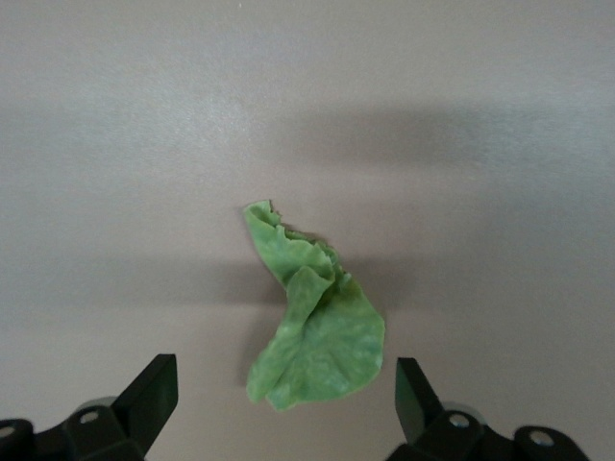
(1) When you look at this photo, can you tell me which of the two, the surface at 212,434 or the surface at 95,36, is positioned farther away from the camera that took it?
Solution: the surface at 212,434
(2) When you look at this photo, can you tell me which of the two, the surface at 315,267 or the surface at 321,427, is positioned farther away from the camera that took it?
Solution: the surface at 321,427
(3) When you look at this photo, can you tell me which of the two, the surface at 435,430 or the leaf located at 318,326, is positioned farther away from the camera that took it?
Solution: the leaf located at 318,326
(4) When you look at this photo, can you tell me which of the two, the surface at 213,259 or the surface at 304,28, is positioned farther away from the camera that took it?
Solution: the surface at 213,259
(5) Kindly provide the distance between the surface at 315,267 and the leaf located at 318,326.
Solution: 1.6 inches
